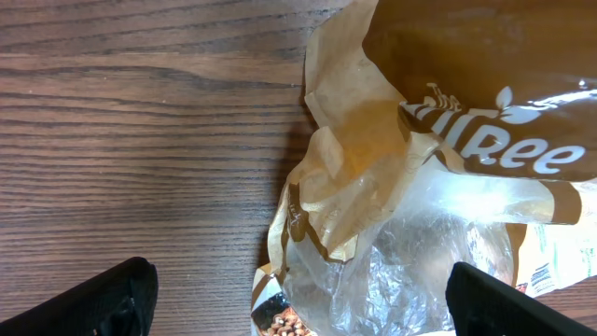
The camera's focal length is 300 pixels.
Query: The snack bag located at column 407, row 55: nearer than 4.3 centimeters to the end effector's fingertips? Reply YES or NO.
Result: NO
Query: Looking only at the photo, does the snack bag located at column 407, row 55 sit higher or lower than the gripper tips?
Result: higher
